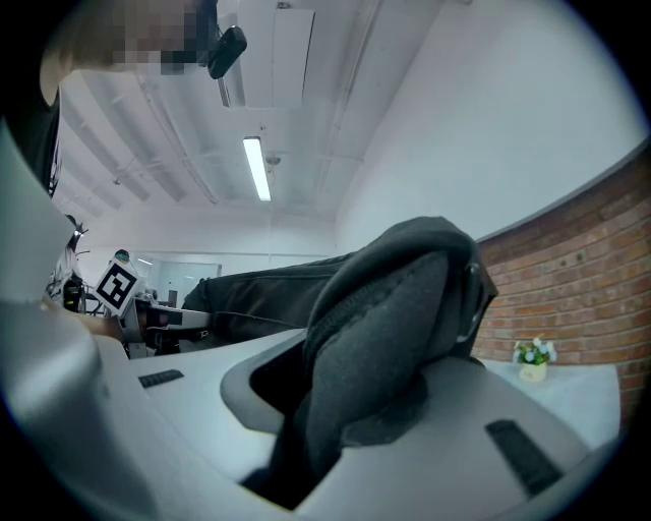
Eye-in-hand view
**Question:** What's the range from the camera to point (321,185) in m?
**Answer:** Approx. 2.48 meters.

**Question:** What's the depth of point (406,149) in this frame in m?
**Answer:** Approx. 1.04 meters.

**Question:** Which object has the greater depth, point (395,149) or point (440,186)?
**Answer:** Point (395,149).

**Question:** Point (199,221) or point (376,118): which one is farther away from the camera?
**Answer:** Point (199,221).

